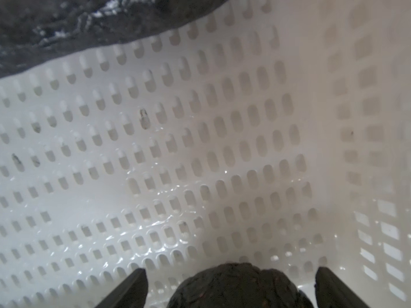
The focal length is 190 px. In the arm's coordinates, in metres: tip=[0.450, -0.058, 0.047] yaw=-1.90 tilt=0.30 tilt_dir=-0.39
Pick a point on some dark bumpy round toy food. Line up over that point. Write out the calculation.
Dark bumpy round toy food: pixel (242, 304)
Where the gripper would land: (229, 279)
Offset right in the image ≈ 0.005 m
Offset up in the image ≈ 0.003 m
Image right, in the arm's axes = (cos(yaw), sin(yaw)) = (cos(-1.90), sin(-1.90)) = (-0.323, -0.946)
Image up, in the arm's axes = (-sin(yaw), cos(yaw)) = (0.946, -0.323)
Move = offset right · image right + offset up · image up = 0.005 · (-0.323, -0.946) + 0.003 · (0.946, -0.323) = (0.001, -0.006) m
Target = tip + move = (0.450, -0.058) + (0.001, -0.006) = (0.451, -0.064) m
Length of the move = √(0.001² + (-0.006)²) = 0.006 m
Lined up before moving (within 0.02 m)? 0.006 < 0.02, so yes
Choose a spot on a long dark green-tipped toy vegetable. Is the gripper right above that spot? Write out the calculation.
Long dark green-tipped toy vegetable: pixel (51, 30)
Where the gripper would land: (229, 279)
Offset right in the image ≈ -0.066 m
Offset up in the image ≈ 0.101 m
Image right, in the arm's axes = (cos(yaw), sin(yaw)) = (cos(-1.90), sin(-1.90)) = (-0.323, -0.946)
Image up, in the arm's axes = (-sin(yaw), cos(yaw)) = (0.946, -0.323)
Move = offset right · image right + offset up · image up = -0.066 · (-0.323, -0.946) + 0.101 · (0.946, -0.323) = (0.117, 0.030) m
Target = tip + move = (0.450, -0.058) + (0.117, 0.030) = (0.567, -0.028) m
Length of the move = √(0.117² + 0.030²) = 0.121 m
Lined up (within 0.02 m)? 0.121 ≥ 0.02, so no
